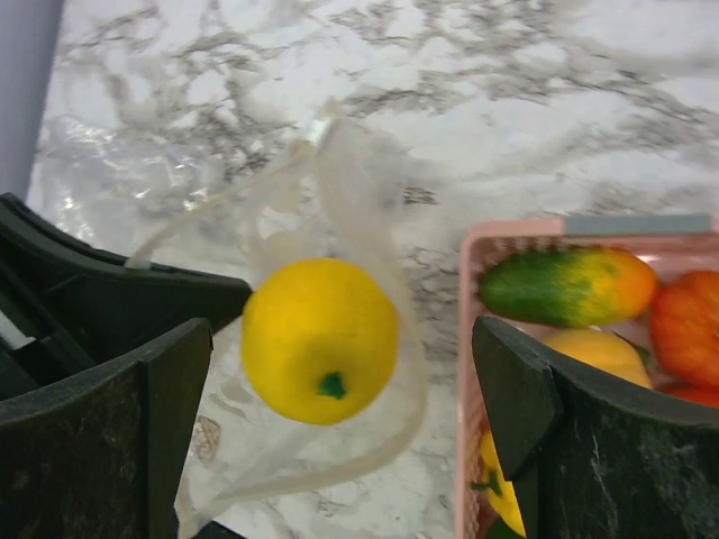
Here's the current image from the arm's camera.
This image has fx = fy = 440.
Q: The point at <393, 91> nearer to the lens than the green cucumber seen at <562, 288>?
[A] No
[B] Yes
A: [A] No
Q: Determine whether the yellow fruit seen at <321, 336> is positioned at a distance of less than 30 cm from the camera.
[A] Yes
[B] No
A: [A] Yes
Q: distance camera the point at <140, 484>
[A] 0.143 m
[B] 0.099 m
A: [B] 0.099 m
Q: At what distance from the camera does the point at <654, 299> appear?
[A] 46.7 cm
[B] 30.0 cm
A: [B] 30.0 cm
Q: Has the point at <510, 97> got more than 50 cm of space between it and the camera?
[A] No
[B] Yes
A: [A] No
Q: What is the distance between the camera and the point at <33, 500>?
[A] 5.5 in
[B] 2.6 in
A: [B] 2.6 in
